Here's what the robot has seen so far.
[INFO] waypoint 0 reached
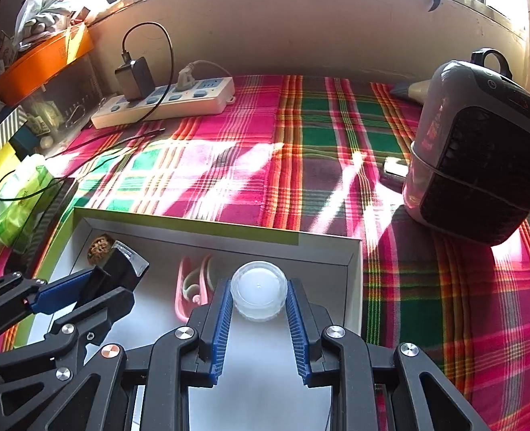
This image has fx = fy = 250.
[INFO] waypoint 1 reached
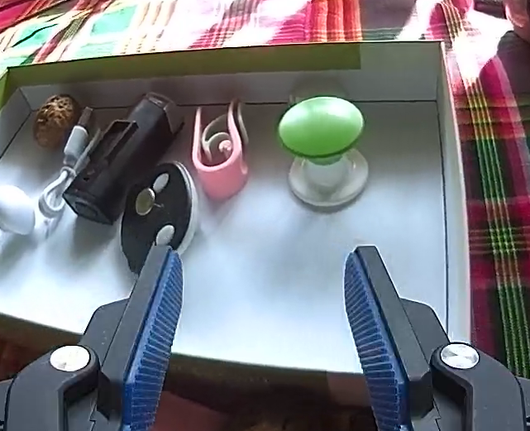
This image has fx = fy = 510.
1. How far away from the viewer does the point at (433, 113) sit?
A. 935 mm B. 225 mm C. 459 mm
B
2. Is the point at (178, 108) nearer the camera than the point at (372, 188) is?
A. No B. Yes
A
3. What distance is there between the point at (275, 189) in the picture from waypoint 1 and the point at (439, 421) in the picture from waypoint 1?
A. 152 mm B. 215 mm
A
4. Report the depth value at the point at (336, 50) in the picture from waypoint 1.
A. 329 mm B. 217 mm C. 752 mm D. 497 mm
B
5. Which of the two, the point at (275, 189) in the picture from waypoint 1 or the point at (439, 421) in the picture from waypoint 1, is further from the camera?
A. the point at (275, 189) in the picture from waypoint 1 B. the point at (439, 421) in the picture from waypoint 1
A
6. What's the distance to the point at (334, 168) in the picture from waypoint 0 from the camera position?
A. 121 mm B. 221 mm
B
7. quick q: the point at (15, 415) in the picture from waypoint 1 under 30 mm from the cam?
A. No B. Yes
A
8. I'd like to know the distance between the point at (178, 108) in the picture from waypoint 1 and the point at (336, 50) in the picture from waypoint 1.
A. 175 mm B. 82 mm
B
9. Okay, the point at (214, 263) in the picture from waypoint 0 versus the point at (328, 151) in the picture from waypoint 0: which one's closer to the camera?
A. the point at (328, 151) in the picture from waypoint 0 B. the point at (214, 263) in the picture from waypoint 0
B
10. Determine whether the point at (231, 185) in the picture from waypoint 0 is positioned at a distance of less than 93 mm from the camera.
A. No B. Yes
A
